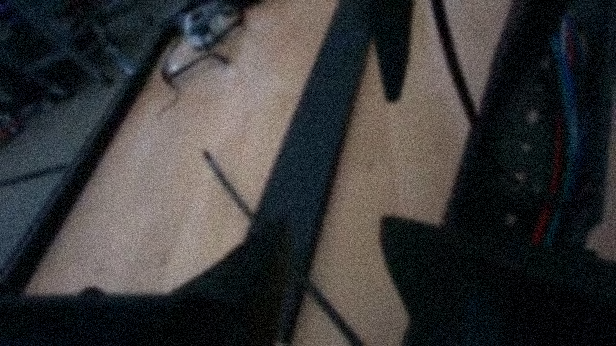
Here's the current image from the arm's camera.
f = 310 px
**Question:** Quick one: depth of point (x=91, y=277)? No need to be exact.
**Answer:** 10 in.

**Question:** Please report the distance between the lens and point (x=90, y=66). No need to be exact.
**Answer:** It's roughly 110 in from the lens.

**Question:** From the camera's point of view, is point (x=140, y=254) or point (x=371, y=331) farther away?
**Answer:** Probably point (x=140, y=254).

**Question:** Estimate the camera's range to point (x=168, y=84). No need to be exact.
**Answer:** Depth: 16 in.

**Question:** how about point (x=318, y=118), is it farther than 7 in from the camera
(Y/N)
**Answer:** Y.

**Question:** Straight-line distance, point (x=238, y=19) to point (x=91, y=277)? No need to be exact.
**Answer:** Estimated: 14 in.

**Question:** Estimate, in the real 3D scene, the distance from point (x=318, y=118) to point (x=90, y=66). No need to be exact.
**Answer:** approx 132 in

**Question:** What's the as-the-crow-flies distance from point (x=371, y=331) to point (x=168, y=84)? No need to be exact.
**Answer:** Looks like 16 in.

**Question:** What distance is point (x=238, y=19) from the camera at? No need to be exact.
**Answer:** Maybe 17 in.

